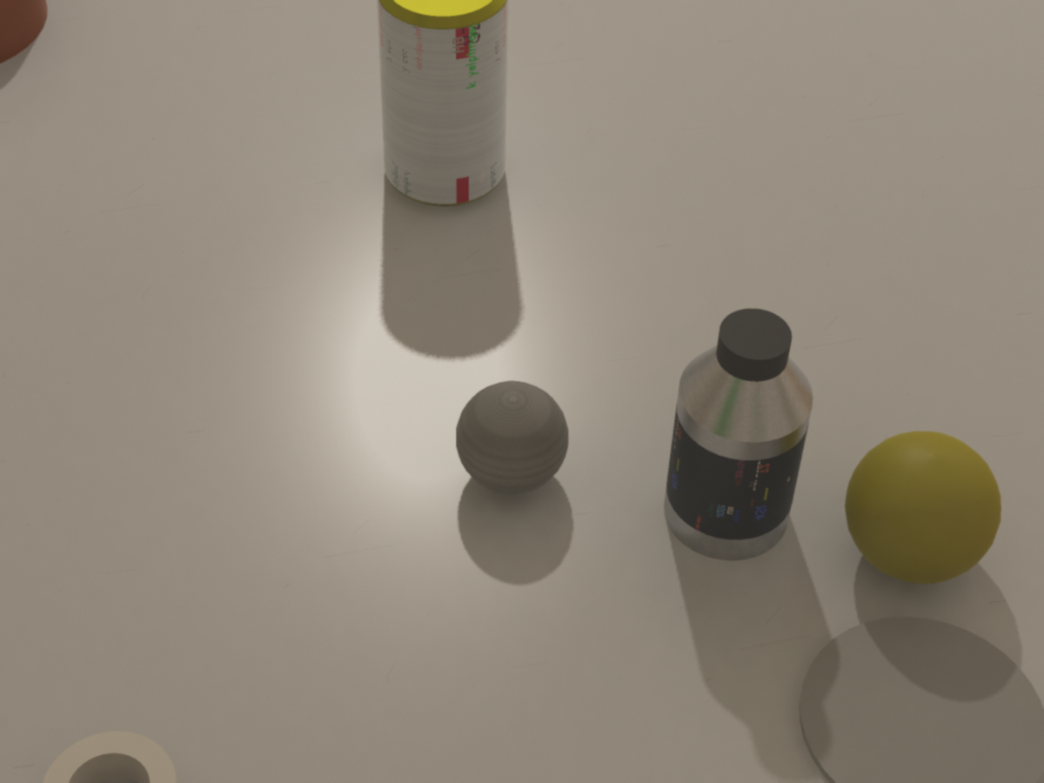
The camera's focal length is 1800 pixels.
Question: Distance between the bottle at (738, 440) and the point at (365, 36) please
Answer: Approximately 17.1 inches.

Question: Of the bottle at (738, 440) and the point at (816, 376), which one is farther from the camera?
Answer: the point at (816, 376)

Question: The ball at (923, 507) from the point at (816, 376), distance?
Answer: Around 5.7 inches.

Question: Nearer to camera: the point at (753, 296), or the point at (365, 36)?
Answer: The closer one is the point at (753, 296).

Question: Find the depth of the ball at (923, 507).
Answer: About 29.7 inches from the camera.

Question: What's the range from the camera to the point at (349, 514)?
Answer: It's 32.3 inches away.

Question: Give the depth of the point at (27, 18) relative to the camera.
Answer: Around 41.1 inches.

